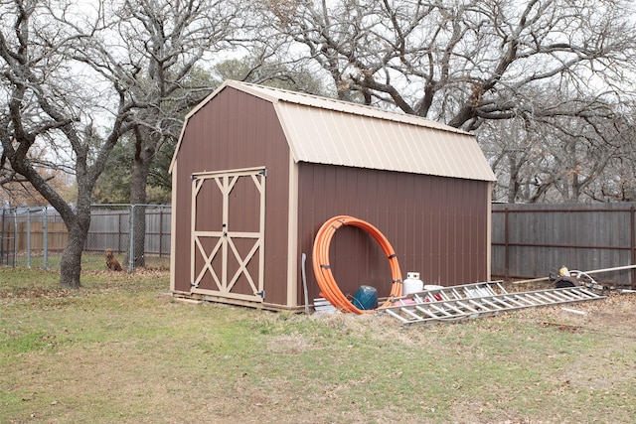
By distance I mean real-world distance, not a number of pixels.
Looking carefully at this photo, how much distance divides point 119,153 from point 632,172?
18.1 meters

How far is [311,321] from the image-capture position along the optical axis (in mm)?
9070

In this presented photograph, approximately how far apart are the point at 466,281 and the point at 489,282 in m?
0.62

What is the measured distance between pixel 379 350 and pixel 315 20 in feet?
41.0

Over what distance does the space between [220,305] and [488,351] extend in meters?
5.13

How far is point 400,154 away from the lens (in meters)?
11.8

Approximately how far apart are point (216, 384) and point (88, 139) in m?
8.43

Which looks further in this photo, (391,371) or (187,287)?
(187,287)

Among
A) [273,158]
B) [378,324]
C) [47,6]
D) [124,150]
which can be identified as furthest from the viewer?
[124,150]

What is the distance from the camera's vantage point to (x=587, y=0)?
15164 mm

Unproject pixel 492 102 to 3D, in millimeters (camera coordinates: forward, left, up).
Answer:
(17312, -4502, 2822)

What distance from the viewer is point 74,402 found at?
5531 millimetres

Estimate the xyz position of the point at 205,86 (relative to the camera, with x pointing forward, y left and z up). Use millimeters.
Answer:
(17531, 2948, 3273)

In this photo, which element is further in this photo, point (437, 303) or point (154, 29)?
point (154, 29)

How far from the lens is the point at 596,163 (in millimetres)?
17547

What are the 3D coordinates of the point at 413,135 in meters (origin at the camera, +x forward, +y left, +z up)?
(12.38, -1.77, 1.41)

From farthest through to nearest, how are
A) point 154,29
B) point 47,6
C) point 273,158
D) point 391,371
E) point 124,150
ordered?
point 124,150
point 154,29
point 47,6
point 273,158
point 391,371

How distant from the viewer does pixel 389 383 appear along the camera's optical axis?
19.9ft

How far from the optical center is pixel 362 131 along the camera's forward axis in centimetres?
1130

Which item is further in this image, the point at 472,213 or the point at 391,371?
the point at 472,213

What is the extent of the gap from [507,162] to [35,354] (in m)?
25.3

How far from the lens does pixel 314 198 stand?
404 inches

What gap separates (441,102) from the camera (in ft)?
73.1
